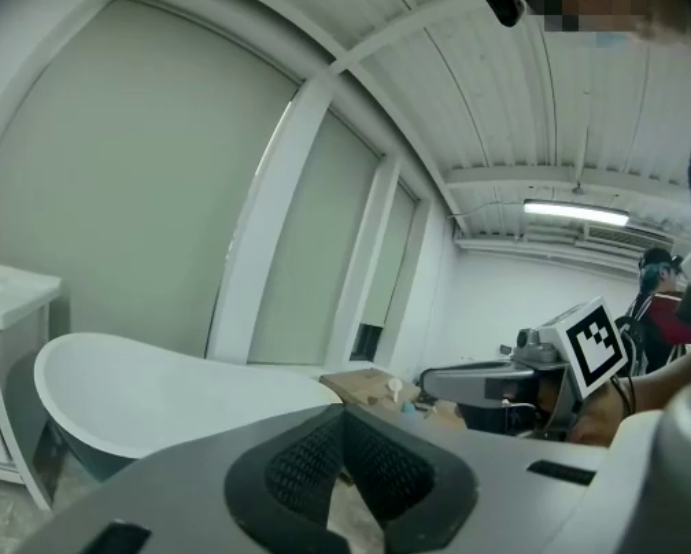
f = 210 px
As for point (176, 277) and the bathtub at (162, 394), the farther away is point (176, 277).
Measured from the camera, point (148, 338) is 34 inches away.
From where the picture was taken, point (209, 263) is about 42 inches away.
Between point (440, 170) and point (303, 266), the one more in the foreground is point (303, 266).
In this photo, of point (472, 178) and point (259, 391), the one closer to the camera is point (259, 391).
